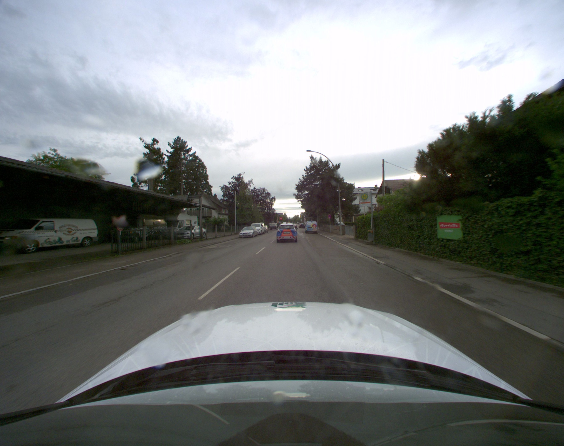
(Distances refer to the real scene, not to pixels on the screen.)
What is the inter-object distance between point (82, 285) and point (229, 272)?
4.13m

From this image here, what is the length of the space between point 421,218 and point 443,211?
4.72 feet

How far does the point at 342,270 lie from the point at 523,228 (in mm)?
4330

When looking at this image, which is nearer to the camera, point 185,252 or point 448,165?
point 448,165

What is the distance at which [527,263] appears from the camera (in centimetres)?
486

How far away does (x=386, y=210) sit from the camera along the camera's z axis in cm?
1237

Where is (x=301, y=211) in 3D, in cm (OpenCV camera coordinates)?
(537, -337, 7127)

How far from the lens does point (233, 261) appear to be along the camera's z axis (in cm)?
874

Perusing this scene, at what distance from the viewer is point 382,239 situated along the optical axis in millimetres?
12816

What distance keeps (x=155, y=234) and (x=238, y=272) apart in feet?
36.1

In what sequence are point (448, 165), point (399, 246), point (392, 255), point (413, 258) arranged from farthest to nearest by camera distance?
point (399, 246)
point (392, 255)
point (413, 258)
point (448, 165)

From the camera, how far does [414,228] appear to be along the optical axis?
9.58 m

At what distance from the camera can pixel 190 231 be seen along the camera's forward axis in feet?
70.7

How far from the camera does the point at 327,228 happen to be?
116 feet

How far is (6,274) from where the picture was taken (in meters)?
7.14

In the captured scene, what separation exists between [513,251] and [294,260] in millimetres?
6173

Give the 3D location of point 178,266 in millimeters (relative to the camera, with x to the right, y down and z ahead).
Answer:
(-4325, 1762, 8501)

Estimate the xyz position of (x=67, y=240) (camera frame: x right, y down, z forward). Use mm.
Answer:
(-13503, 1159, 13063)

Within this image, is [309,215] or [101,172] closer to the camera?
[101,172]

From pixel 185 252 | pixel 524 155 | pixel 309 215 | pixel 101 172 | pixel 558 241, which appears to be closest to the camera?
pixel 558 241

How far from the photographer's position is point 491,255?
5734 millimetres

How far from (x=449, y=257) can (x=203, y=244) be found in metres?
15.7

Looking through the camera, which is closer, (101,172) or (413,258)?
(413,258)
